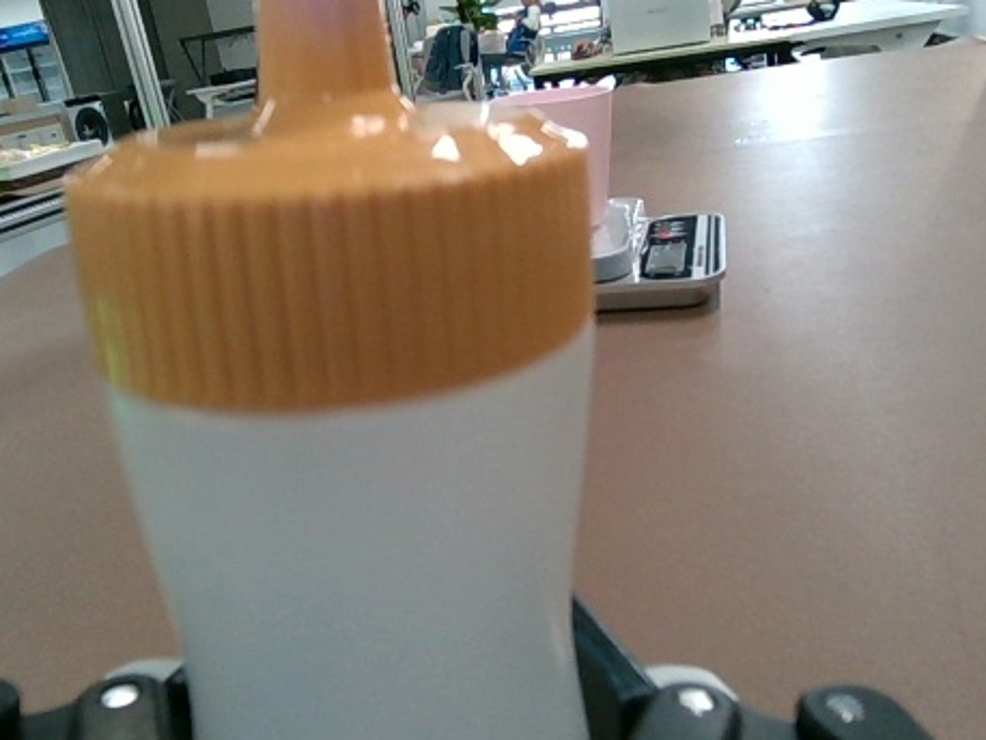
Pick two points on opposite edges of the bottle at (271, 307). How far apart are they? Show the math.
Actual size ~ 4.8 cm
Edges: (85, 307), (590, 307)
Size in the image = 590 - 85 = 505 px
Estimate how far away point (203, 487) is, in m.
0.074
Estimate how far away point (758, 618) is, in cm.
23.6
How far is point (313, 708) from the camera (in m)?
0.080
